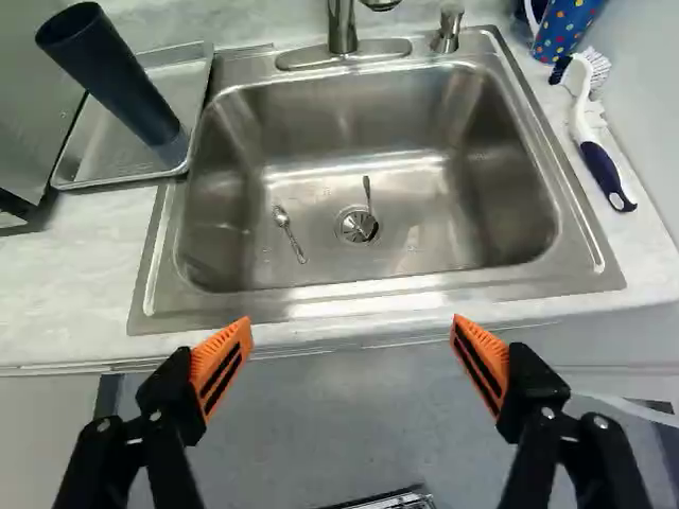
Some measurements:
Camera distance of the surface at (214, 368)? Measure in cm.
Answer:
That's 13.5 centimeters.
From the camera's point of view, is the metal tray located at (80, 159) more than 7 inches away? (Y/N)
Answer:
Y
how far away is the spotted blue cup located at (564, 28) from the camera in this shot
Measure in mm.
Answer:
Approximately 387 millimeters.
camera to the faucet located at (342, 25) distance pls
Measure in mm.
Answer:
Depth: 425 millimeters.
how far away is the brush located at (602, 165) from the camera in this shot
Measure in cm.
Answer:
Looks like 34.8 centimeters.
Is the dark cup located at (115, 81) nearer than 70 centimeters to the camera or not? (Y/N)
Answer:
Y
